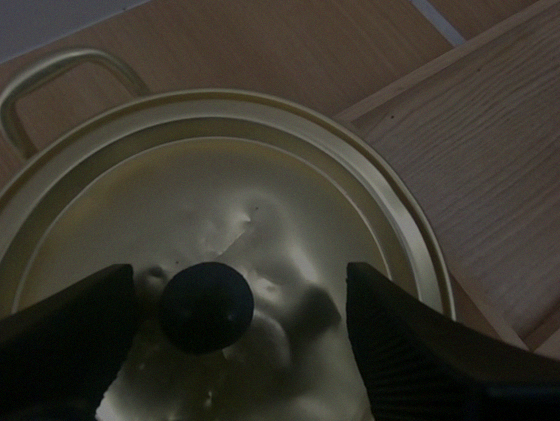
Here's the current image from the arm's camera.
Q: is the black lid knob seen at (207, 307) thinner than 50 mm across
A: yes
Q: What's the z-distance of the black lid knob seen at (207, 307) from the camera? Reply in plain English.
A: It's about 119 mm away.
